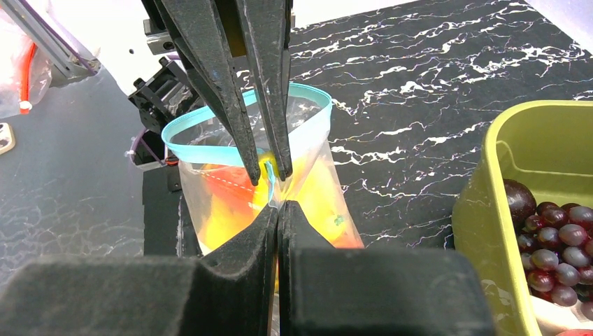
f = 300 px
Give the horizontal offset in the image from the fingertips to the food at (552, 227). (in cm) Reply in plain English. The left/right gap between the gripper fingers and the food at (552, 227) measures 27.0 cm to the right.
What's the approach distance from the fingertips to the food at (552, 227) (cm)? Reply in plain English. To be level with the food at (552, 227), the gripper must still advance 6.4 cm.
